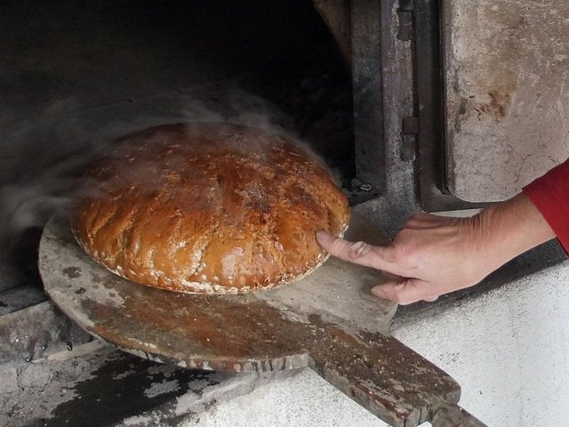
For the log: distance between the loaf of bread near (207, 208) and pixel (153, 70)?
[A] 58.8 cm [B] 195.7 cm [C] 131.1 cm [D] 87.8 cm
D
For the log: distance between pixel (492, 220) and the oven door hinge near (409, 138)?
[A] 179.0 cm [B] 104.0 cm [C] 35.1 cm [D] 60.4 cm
C
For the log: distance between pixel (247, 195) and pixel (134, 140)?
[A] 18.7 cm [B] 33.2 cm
A
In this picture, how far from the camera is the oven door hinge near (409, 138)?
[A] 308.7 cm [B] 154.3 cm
B
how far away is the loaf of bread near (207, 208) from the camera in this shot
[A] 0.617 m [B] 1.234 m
B
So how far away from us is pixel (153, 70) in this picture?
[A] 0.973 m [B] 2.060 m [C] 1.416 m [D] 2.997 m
B
